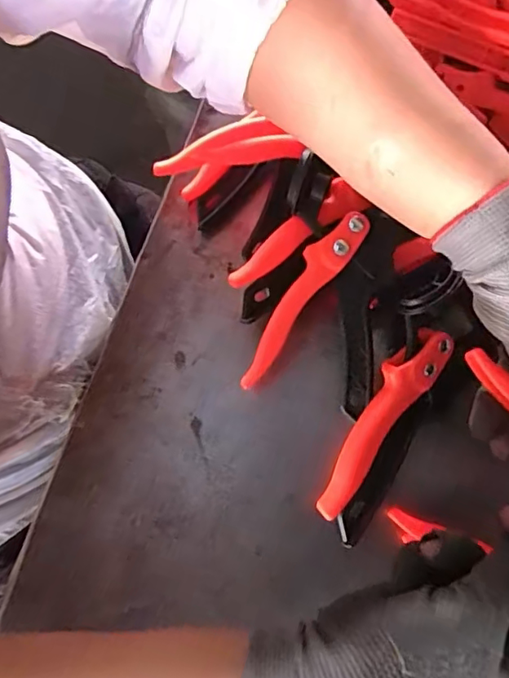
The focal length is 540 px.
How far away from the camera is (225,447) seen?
1.193ft

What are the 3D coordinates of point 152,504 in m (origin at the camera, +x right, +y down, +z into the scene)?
(-0.063, 0.105, 0.359)

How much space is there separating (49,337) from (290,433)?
0.166 metres

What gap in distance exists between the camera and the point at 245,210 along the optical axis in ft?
1.264

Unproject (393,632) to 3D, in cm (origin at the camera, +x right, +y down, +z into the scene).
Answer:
(5.5, 11.5, 21.6)

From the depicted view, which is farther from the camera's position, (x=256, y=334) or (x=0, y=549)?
(x=0, y=549)

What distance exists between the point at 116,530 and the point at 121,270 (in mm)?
209

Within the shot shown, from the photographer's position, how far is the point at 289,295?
33.6 cm

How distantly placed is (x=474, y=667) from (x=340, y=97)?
0.238 m

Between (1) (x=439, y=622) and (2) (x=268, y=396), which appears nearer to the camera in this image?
(1) (x=439, y=622)

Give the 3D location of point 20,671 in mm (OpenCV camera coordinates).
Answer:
(-101, 145, 259)

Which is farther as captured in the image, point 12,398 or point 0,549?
point 0,549

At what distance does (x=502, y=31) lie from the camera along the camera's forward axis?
0.344 metres

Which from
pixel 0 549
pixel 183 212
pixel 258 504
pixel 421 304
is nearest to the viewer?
pixel 421 304

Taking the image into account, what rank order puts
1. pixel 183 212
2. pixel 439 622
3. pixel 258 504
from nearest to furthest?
pixel 439 622 → pixel 258 504 → pixel 183 212

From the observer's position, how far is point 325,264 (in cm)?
32.5

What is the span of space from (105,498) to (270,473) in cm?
10.6

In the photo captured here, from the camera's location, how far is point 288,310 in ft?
1.111

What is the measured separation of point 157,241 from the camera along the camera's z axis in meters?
0.394

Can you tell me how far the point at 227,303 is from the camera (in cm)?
38.1

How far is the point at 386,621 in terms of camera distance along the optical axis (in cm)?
22.0

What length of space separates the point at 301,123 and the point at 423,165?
0.063m

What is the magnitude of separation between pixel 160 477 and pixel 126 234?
22.4cm
